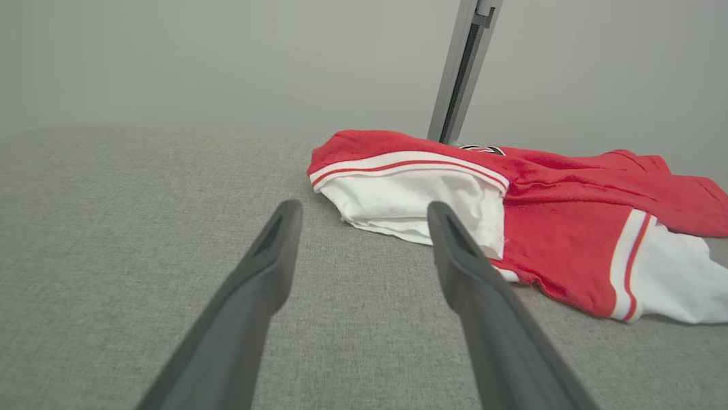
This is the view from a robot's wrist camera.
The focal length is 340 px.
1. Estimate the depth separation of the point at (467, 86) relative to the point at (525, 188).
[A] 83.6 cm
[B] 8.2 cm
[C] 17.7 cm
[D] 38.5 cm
[D] 38.5 cm
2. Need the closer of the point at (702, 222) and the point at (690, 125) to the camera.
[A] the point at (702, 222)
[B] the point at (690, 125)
[A] the point at (702, 222)
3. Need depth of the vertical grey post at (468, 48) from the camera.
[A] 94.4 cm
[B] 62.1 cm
[B] 62.1 cm
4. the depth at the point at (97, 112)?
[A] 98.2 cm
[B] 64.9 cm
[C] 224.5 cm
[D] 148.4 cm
[B] 64.9 cm
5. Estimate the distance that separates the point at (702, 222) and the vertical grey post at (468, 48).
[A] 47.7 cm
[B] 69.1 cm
[A] 47.7 cm
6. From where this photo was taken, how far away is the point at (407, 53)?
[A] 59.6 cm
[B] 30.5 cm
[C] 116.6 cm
[A] 59.6 cm
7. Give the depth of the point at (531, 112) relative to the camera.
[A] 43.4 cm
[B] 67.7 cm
[B] 67.7 cm
